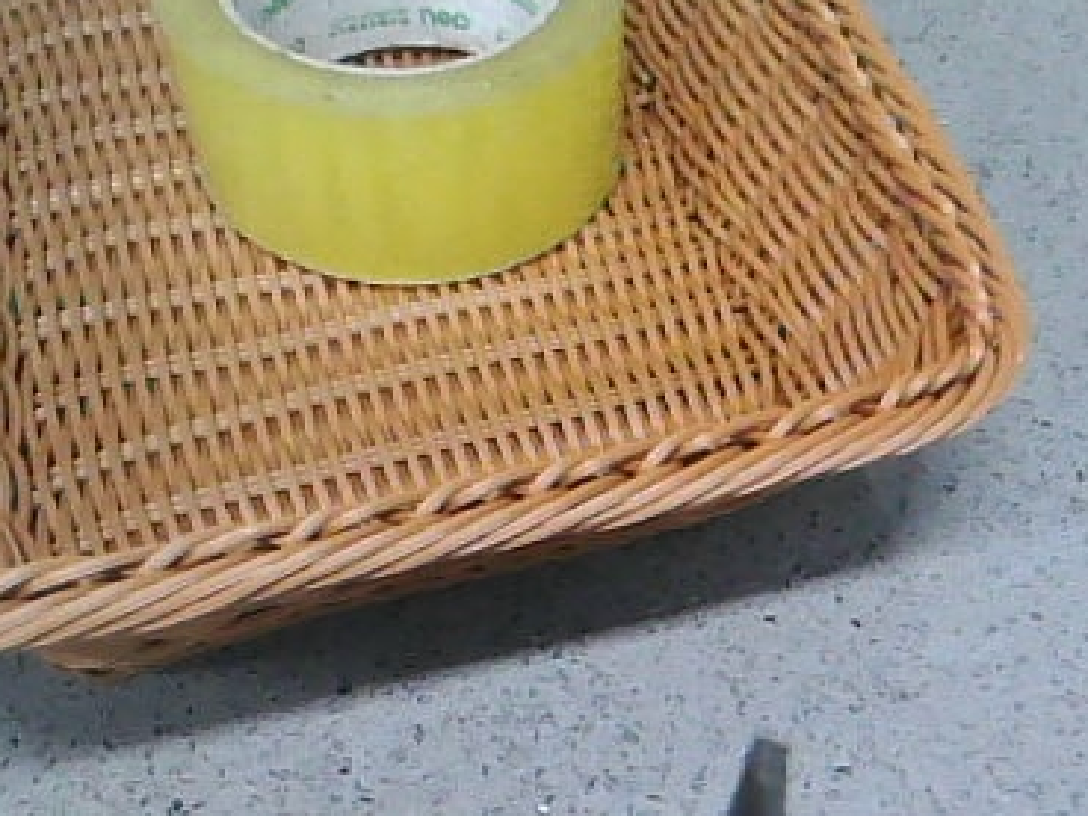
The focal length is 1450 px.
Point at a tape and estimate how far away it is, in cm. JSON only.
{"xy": [456, 170], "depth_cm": 33.5}
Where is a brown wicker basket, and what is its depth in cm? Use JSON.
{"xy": [96, 436], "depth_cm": 33.5}
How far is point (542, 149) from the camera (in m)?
0.34
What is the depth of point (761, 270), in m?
0.36
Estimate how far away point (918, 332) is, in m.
0.31
